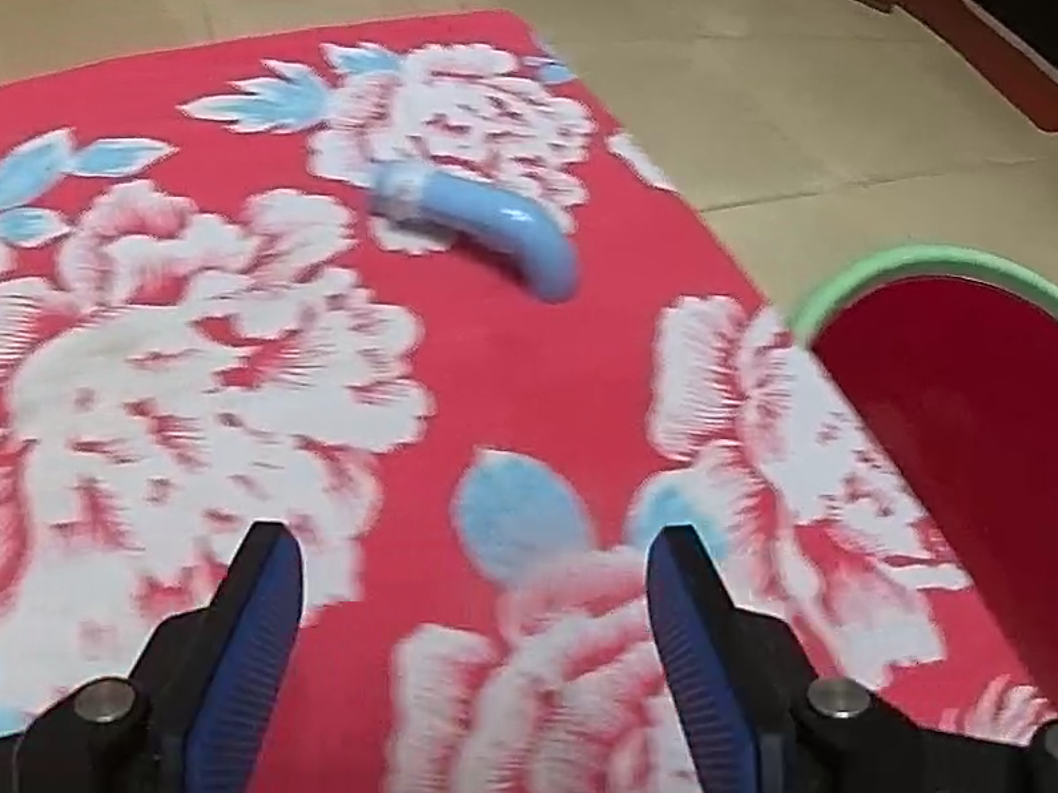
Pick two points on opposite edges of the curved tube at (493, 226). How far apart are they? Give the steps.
True size ≈ 7.4 cm
Edge pixels: (375, 165), (578, 270)
Size in the image = √((578 − 375)² + (270 − 165)²) = 229 px
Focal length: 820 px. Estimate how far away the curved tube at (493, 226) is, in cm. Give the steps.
Depth = focal length × true size / size in the image = 820 × 7.4 / 229 = 26.5 cm
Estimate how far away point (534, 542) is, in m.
0.198
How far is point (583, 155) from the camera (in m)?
0.309
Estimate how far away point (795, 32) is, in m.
1.726
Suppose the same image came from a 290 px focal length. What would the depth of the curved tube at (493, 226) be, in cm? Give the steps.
Depth = focal length × true size / size in the image = 290 × 7.4 / 229 = 9.4 cm
